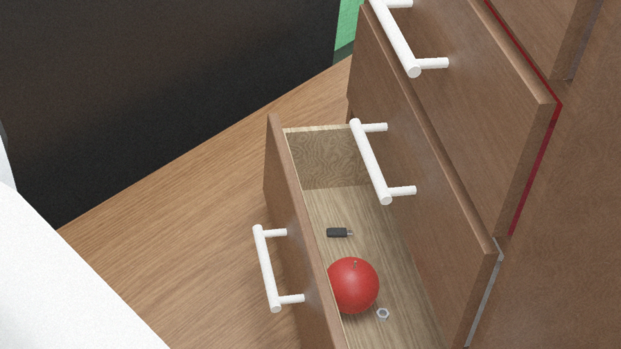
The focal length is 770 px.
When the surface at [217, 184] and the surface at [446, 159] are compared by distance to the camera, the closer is the surface at [446, 159].
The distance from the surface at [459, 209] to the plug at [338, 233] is 323mm.
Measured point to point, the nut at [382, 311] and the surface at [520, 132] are 388mm apart.
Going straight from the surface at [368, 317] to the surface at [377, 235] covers 124mm.
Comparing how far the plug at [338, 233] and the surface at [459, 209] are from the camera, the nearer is the surface at [459, 209].
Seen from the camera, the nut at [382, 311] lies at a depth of 840mm.
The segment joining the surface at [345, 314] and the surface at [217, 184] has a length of 260mm.
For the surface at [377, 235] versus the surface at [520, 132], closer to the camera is the surface at [520, 132].
